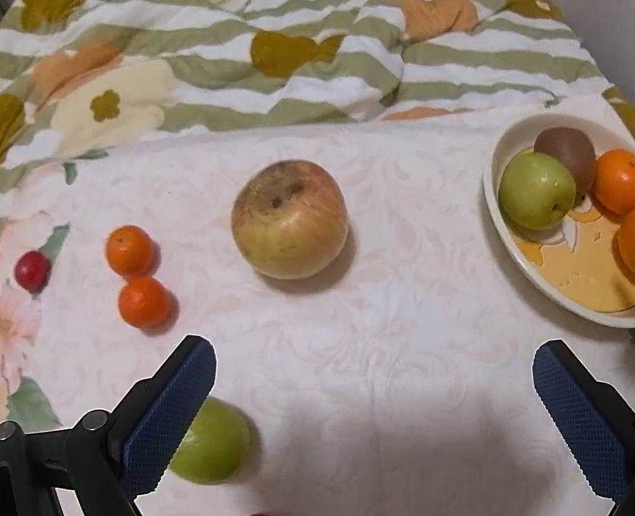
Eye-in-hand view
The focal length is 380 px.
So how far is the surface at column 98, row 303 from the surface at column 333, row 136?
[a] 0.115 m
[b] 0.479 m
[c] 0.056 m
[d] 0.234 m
[d]

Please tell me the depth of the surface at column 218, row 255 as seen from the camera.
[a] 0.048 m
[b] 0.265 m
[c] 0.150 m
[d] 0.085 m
[b]

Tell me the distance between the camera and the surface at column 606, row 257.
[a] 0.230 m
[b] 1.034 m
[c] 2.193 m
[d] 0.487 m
[a]

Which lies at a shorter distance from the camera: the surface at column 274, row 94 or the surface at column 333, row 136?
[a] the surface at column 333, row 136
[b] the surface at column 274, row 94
[a]

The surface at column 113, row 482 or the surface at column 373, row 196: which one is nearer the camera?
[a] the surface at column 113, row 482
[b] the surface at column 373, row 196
[a]

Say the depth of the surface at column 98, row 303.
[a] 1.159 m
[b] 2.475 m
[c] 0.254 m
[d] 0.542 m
[c]

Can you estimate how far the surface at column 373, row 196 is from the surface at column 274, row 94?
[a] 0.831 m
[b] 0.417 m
[b]

